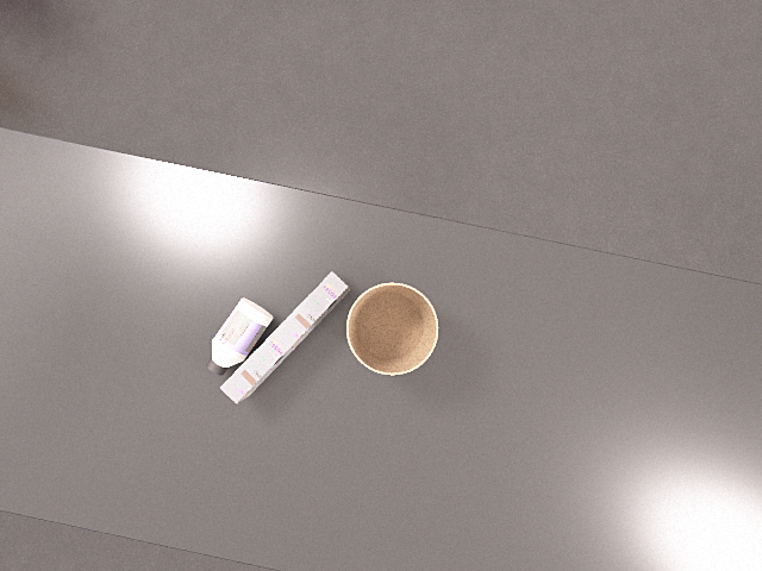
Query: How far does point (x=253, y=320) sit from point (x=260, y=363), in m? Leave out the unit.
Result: 0.06
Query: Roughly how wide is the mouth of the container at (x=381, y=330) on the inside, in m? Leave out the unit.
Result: 0.12
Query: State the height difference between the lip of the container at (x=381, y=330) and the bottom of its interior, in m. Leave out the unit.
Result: 0.11
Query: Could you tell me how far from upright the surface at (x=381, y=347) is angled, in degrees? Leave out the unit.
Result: 90
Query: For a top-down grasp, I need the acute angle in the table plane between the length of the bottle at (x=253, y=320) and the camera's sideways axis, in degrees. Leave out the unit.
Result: 56
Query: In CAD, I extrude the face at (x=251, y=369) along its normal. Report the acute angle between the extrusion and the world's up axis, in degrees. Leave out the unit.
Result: 0
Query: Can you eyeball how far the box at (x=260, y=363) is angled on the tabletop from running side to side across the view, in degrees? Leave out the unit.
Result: 46
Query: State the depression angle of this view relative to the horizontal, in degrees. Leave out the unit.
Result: 87
